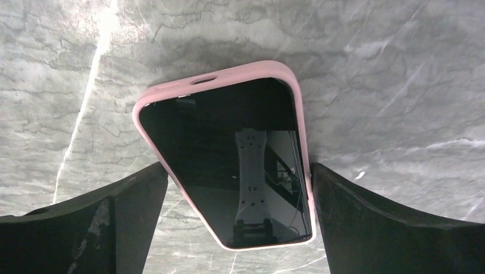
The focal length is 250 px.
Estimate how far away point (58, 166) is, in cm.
15.4
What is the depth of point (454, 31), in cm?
9.6
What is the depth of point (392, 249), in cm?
6.3
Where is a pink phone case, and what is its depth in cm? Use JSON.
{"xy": [259, 69], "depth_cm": 10.1}
